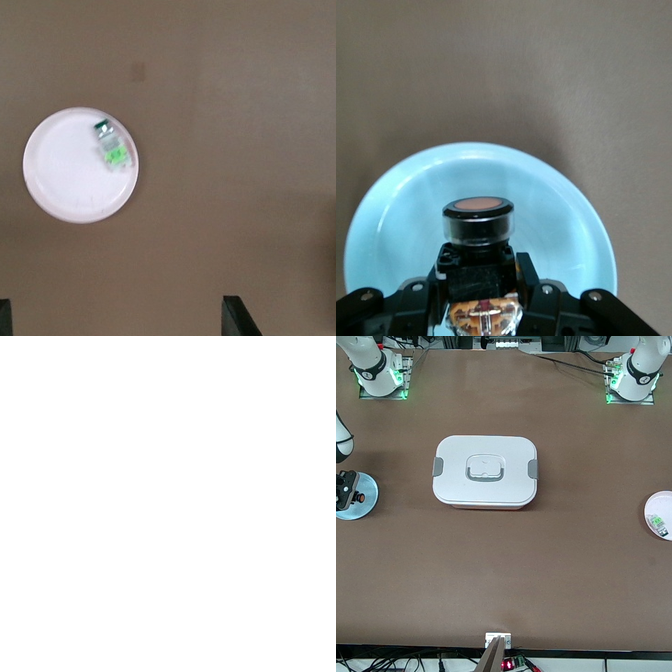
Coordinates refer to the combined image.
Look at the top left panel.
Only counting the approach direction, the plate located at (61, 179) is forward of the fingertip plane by 43 centimeters.
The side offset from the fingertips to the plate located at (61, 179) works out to 12 centimeters left.
